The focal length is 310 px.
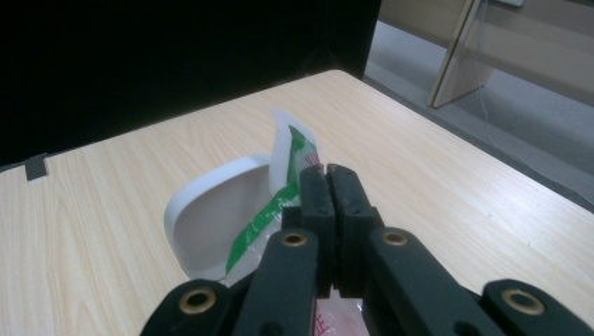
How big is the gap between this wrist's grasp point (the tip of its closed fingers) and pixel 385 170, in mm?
333

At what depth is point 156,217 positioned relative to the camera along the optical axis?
345 mm

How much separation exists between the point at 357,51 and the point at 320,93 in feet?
3.081

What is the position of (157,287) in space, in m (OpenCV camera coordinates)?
(-0.132, 0.114, 0.288)

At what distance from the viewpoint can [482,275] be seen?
0.316m

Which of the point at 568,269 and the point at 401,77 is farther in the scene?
the point at 401,77

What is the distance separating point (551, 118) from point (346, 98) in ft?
6.439

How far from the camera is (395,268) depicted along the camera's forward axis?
60 mm

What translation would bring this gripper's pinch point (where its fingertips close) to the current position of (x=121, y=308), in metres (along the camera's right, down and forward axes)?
(-0.167, 0.120, 0.160)

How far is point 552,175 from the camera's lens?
1.484 m

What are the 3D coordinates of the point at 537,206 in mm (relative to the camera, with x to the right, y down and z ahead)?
(313, 50, 392)

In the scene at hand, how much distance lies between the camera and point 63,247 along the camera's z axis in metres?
0.313

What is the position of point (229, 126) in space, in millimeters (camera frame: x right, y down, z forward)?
(-104, -64, 472)

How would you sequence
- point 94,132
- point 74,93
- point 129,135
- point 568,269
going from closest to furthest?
1. point 568,269
2. point 129,135
3. point 74,93
4. point 94,132

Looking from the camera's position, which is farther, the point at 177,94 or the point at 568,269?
the point at 177,94

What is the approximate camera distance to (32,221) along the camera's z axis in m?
0.333

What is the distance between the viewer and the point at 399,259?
2.46 inches

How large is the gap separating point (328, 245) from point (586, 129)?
2.411 metres

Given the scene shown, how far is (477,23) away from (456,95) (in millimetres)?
507

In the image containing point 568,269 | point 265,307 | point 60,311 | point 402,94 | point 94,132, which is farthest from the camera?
point 402,94

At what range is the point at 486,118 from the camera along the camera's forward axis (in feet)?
5.938

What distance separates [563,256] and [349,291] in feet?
1.285

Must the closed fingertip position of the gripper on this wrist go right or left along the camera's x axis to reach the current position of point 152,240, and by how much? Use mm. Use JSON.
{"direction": "left", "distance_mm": 163}

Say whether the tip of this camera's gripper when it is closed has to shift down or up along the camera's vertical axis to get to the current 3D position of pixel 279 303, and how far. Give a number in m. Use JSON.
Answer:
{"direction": "down", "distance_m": 0.017}

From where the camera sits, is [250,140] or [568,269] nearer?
[568,269]

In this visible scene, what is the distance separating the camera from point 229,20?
84.0cm

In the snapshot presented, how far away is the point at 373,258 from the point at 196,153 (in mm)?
393
